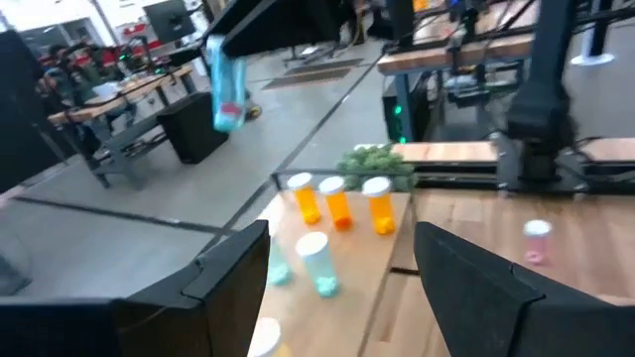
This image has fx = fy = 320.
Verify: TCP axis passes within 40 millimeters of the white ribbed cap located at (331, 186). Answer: No
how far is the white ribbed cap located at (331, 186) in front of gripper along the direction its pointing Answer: 0.23 meters
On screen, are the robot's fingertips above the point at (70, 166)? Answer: No
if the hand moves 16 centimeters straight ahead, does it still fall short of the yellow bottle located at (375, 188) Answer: Yes
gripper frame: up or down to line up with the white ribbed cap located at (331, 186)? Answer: Down
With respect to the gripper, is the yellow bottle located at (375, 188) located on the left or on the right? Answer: Right
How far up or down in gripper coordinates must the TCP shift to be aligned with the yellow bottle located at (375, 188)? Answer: Down 0.06 meters
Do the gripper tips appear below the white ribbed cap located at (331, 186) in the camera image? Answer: Yes
